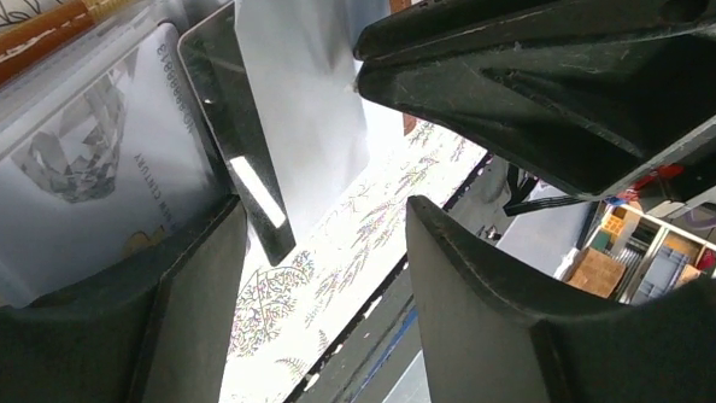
Input: Sliding the printed card @ (86, 164) toward the black card @ (224, 98)? Push it left or right, as the camera sees it?
A: right B: left
Output: A
Input: From which side should air be blown at the printed card @ (86, 164) to move it away from the photo's middle, right or left?
A: left B: right
Output: B
